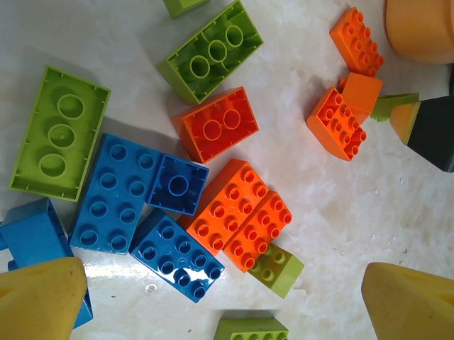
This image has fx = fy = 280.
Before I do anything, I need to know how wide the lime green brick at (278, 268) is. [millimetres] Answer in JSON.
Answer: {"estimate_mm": 33}
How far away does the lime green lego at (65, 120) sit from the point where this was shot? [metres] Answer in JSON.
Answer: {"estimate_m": 0.144}
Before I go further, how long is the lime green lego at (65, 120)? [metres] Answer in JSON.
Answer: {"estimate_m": 0.063}
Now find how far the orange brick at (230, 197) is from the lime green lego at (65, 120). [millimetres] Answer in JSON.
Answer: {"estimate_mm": 107}
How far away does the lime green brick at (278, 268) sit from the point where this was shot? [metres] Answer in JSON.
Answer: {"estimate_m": 0.215}
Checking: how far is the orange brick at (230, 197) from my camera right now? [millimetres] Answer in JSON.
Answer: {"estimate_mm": 189}
